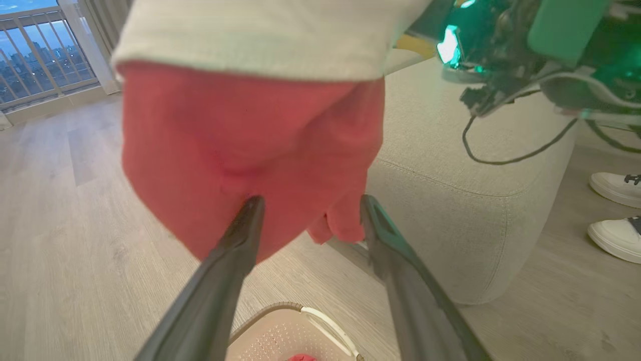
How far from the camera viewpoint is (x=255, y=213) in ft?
0.320

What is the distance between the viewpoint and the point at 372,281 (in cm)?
60.7

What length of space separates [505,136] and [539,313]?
1.331 ft

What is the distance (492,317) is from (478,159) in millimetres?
376

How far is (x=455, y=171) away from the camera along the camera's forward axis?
373mm

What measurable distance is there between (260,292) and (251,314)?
0.060 metres

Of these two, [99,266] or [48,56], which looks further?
[48,56]

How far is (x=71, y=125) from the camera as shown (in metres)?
2.000

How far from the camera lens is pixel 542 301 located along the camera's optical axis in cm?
51.6

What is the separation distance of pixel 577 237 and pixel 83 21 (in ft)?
14.042

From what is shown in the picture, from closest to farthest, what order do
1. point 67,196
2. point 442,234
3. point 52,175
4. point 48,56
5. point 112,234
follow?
point 442,234 < point 112,234 < point 67,196 < point 52,175 < point 48,56

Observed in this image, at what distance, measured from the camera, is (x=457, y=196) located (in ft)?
1.175

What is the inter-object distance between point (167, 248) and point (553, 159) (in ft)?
3.232

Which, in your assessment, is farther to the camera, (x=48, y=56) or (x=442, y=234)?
(x=48, y=56)

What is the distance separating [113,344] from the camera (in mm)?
535

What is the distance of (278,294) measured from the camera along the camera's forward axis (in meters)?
0.604

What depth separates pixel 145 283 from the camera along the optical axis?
26.21 inches

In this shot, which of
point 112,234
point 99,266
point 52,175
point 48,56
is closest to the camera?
point 99,266

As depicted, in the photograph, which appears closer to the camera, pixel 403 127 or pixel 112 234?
pixel 403 127

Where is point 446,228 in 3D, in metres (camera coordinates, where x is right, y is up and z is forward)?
(0.198, -0.087, 0.375)

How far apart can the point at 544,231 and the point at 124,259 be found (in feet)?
4.103

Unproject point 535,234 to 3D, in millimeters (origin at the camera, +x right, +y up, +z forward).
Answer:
(341, -98, 372)

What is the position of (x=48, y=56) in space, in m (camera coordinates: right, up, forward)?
(-2.940, 1.269, 2.488)
